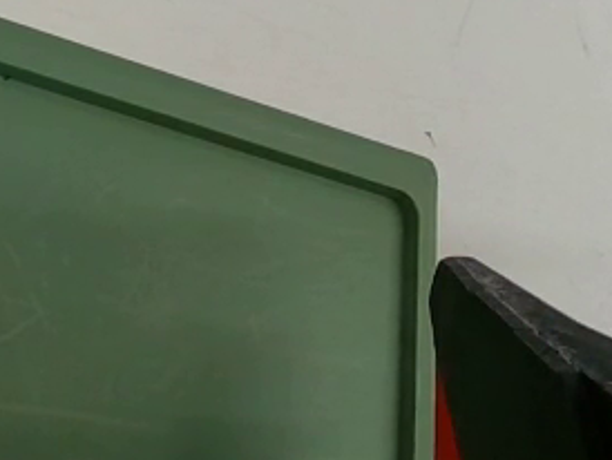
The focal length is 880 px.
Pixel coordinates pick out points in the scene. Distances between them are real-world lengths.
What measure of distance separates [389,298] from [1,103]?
0.303 ft

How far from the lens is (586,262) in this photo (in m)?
0.561

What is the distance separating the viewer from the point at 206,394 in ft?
0.554

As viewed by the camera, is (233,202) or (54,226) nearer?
(54,226)

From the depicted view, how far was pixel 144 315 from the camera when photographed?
167mm

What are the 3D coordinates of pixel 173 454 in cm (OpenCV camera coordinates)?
(-2.5, 4.1, 16.3)

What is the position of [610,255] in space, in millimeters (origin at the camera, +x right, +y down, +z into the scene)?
(190, 15, 573)

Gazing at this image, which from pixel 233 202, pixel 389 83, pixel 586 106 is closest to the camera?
pixel 233 202

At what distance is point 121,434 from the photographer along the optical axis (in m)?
0.158

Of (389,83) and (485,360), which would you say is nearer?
(485,360)

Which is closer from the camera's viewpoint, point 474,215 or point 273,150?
point 273,150

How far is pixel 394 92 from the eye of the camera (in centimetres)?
51.9

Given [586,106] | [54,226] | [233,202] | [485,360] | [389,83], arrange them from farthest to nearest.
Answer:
[586,106] → [389,83] → [233,202] → [54,226] → [485,360]

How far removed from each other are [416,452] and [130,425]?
6.2 cm

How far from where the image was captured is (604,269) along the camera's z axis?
0.567 meters

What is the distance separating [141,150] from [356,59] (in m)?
0.353

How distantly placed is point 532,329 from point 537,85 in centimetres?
50.5

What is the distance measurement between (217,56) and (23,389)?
0.333 meters

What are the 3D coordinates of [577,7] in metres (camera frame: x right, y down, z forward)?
(0.192, -0.158, 0.634)

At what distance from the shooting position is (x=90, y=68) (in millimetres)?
168

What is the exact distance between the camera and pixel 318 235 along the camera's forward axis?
0.630 feet

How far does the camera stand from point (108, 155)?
0.170m

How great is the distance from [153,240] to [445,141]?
379 millimetres
